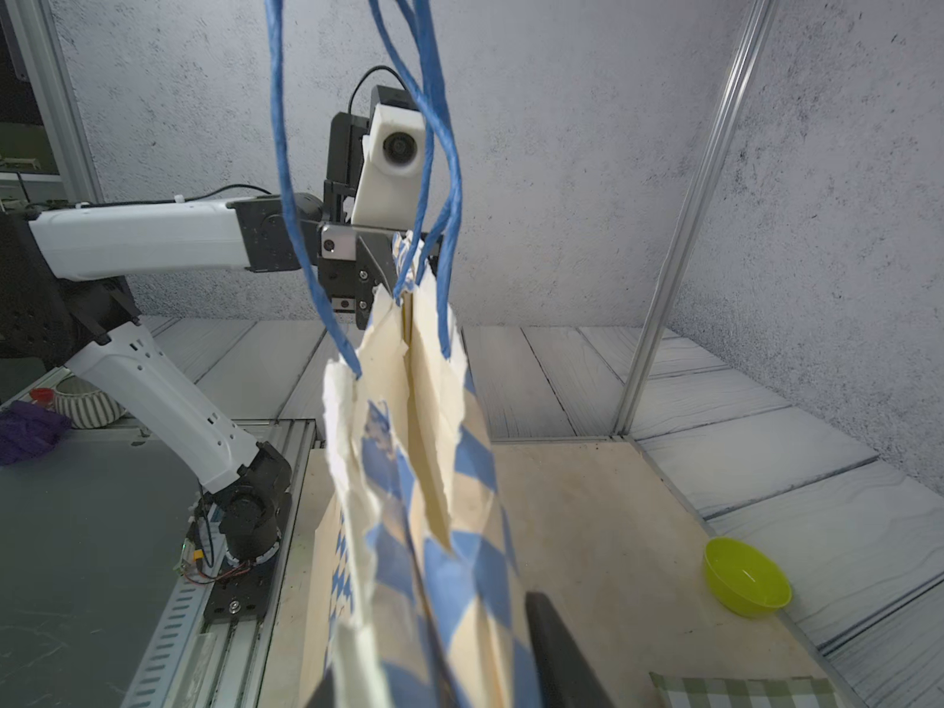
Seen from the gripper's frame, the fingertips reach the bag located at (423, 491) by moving 1.0 cm to the left, 2.1 cm up and 1.3 cm forward.
